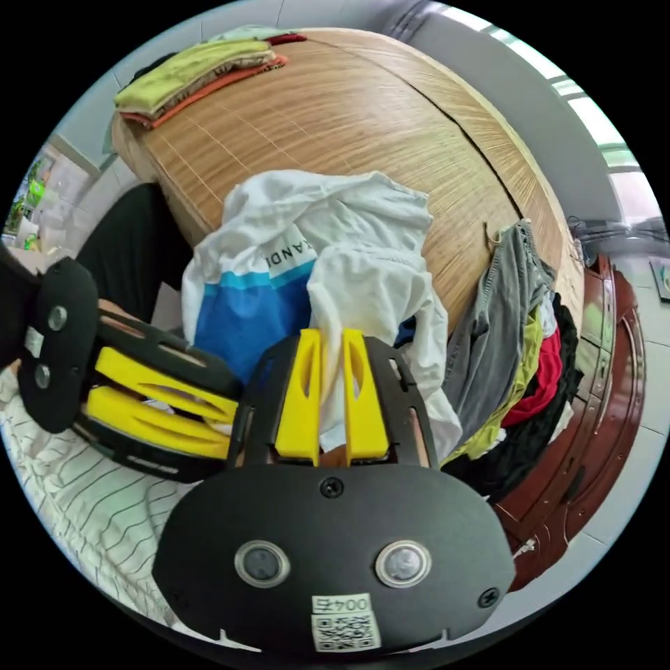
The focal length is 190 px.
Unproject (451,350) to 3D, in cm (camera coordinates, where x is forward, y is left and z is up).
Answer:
(32.0, -20.9, -2.1)

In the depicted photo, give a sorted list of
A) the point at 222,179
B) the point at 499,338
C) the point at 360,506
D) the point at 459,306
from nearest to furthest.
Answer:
1. the point at 360,506
2. the point at 222,179
3. the point at 499,338
4. the point at 459,306

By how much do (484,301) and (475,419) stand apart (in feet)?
0.72

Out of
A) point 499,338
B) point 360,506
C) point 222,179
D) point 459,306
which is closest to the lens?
point 360,506

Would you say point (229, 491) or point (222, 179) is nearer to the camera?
point (229, 491)

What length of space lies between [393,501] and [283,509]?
0.097 feet

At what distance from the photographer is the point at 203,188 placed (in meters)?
0.20

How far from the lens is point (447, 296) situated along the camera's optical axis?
0.33 metres

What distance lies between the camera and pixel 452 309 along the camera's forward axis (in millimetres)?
333

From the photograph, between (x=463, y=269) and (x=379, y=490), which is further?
(x=463, y=269)

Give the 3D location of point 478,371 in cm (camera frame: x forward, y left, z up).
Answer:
(28.1, -24.5, -5.7)

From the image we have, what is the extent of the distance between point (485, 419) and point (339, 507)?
37.5cm

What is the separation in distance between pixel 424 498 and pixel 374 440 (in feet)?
0.09

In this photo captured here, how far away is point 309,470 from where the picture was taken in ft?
0.16

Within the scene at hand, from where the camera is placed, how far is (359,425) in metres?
0.07

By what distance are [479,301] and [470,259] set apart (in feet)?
0.37

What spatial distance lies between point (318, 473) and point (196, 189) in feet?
1.24

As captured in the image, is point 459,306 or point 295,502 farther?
point 459,306

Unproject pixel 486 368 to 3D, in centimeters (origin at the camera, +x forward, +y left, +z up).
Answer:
(27.7, -26.0, -5.1)

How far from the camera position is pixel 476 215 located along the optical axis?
333 millimetres

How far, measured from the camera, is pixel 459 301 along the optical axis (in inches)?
13.29

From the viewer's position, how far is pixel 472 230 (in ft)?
1.10

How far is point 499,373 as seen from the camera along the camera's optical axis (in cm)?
26.8
